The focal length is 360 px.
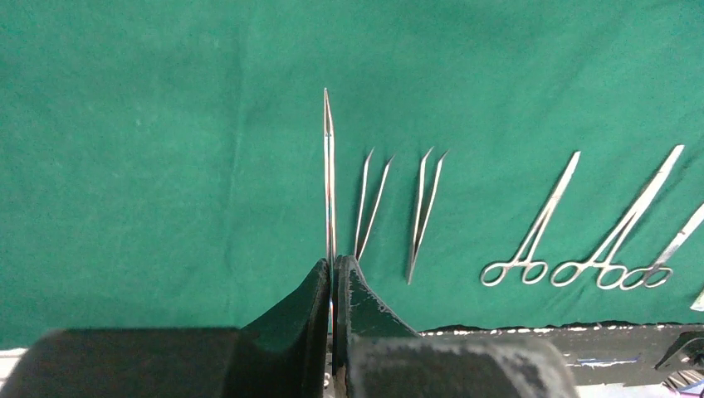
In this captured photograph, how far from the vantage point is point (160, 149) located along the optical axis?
0.187 m

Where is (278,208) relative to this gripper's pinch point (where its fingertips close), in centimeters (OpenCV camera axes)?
(-4.1, -2.0, 7.3)

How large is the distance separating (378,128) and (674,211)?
0.866ft

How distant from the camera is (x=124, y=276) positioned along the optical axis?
0.232 metres

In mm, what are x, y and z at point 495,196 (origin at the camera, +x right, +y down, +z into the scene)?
(95, -4, 245)

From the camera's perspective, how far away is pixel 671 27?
0.637 ft

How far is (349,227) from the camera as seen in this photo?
23.9cm

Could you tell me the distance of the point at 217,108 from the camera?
0.589ft

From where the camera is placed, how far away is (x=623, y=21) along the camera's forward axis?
187 millimetres

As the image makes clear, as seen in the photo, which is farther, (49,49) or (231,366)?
(49,49)

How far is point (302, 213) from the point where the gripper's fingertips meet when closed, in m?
0.084

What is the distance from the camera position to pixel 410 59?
0.595 feet

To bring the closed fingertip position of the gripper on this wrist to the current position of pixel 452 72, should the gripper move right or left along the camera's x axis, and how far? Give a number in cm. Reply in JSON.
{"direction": "right", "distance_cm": 5.9}

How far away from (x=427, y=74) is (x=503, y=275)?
190 mm

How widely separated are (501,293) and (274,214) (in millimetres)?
212

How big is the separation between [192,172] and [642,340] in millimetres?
508

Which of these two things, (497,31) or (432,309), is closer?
(497,31)

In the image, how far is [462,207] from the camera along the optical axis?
9.70 inches

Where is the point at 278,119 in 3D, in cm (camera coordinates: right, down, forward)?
(-4.2, -4.4, 18.9)

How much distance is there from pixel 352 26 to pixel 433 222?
0.139 metres

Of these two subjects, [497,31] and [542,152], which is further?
[542,152]

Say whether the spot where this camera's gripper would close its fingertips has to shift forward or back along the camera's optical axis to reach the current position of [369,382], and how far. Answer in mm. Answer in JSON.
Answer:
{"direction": "back", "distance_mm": 116}

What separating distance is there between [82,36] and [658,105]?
1.044 feet

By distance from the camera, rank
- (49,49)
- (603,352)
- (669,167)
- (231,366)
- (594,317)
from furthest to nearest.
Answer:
(603,352), (594,317), (669,167), (49,49), (231,366)

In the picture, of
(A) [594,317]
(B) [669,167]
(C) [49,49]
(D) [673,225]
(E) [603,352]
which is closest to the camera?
(C) [49,49]

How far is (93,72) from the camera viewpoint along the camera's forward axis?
161 mm

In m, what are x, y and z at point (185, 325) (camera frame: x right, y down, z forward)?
(-0.130, 0.093, 0.267)
